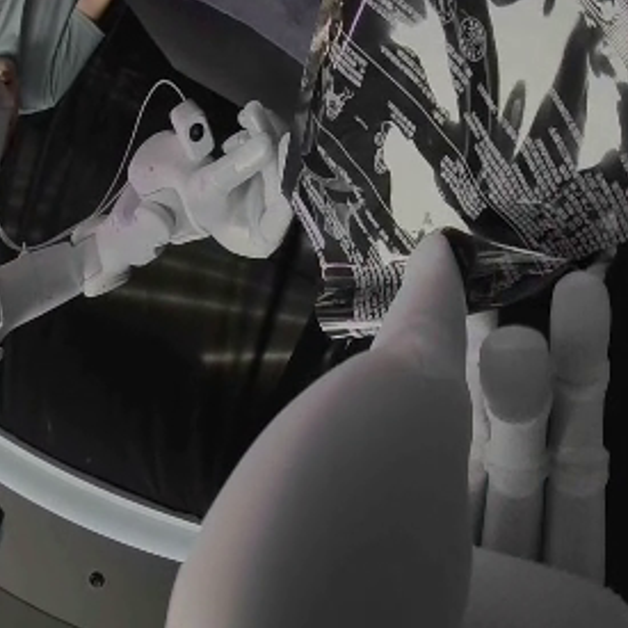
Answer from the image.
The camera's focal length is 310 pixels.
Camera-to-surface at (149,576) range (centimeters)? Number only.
123

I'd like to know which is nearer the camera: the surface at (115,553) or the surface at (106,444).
surface at (115,553)

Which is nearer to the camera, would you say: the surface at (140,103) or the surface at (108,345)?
surface at (140,103)

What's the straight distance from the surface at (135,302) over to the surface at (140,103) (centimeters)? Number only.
71

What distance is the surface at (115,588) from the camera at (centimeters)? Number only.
110

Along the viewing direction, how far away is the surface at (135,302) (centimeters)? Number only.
139

